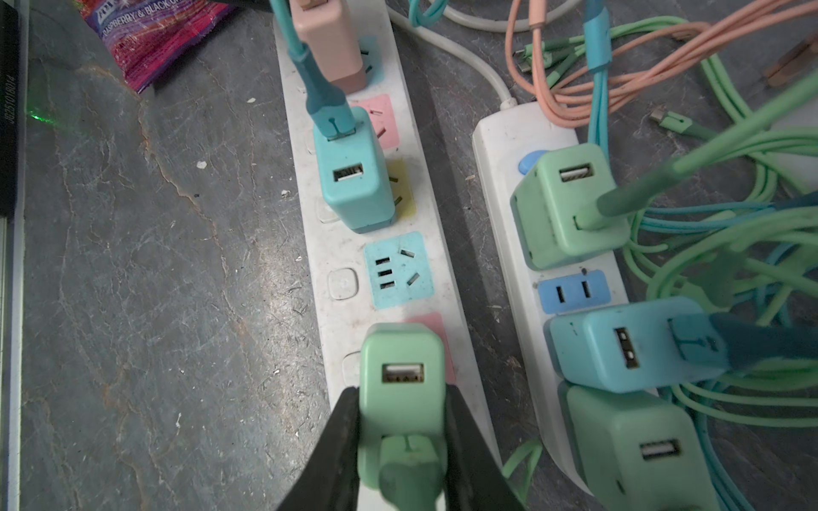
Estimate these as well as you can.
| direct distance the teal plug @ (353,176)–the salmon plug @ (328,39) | 7.8 cm. |
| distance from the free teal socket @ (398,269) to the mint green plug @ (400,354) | 7.5 cm. |
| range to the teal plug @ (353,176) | 11.8 cm. |
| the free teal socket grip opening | 3.3 cm. |
